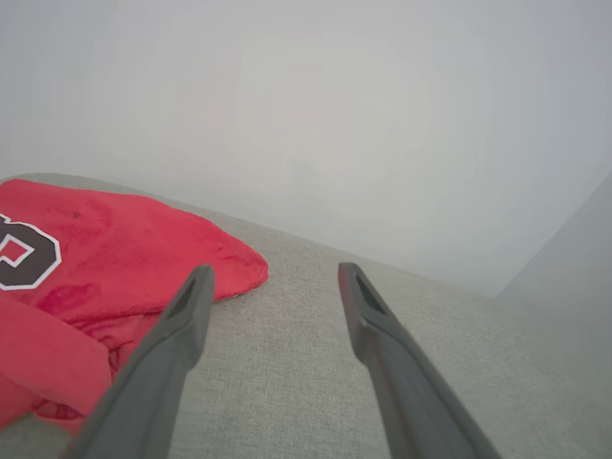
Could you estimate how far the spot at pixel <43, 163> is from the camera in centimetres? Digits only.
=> 52.7
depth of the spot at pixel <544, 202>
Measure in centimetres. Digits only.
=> 71.5
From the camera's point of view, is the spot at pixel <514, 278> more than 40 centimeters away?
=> yes
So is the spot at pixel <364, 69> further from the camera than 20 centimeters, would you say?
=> yes
